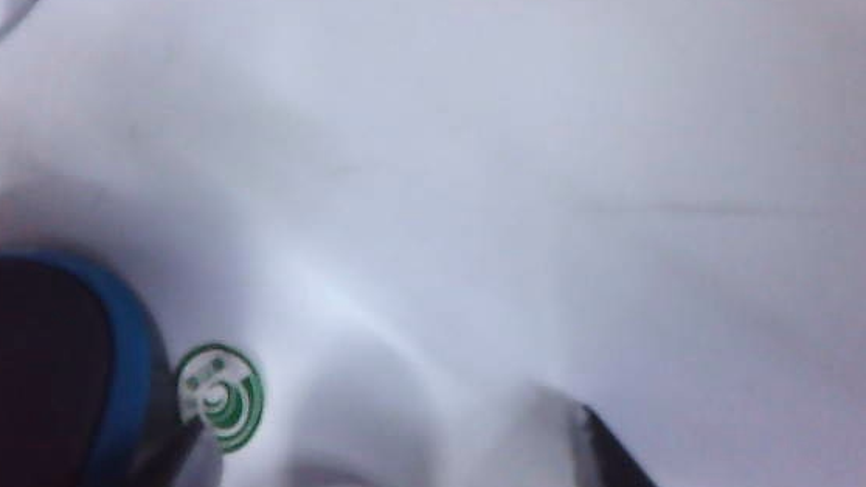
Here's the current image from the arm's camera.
Could you tell me the side and height adjustment to line the gripper up with the blue mouse at pixel <45, 400>? Reply in plain English.
Lining the jaws up with the blue mouse at pixel <45, 400> requires a translation of 4.8 cm to the left and 0.2 cm up.
